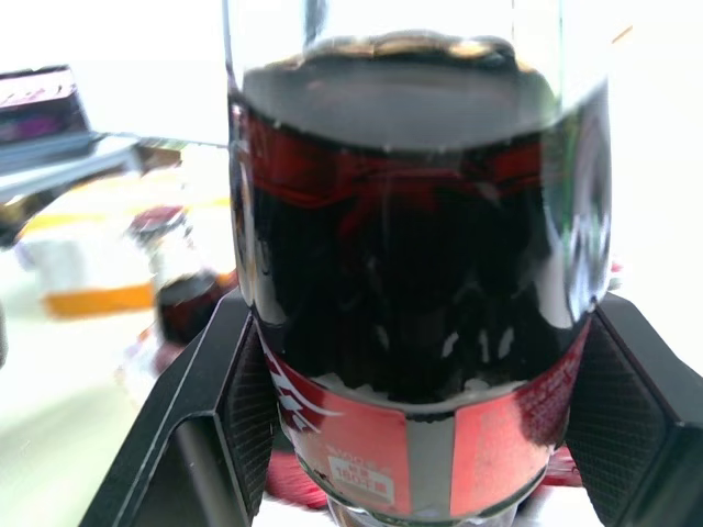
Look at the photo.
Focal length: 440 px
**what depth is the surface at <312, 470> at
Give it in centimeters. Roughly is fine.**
Close to 7 centimeters.

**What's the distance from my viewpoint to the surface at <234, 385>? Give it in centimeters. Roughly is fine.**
6 centimeters from the camera.

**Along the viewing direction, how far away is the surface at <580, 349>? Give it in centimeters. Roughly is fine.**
Maybe 6 centimeters.

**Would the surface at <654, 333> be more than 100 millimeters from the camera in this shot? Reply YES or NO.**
NO

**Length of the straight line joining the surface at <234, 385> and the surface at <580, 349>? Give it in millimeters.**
That's roughly 51 millimeters.

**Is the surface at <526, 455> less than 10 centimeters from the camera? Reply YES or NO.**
YES

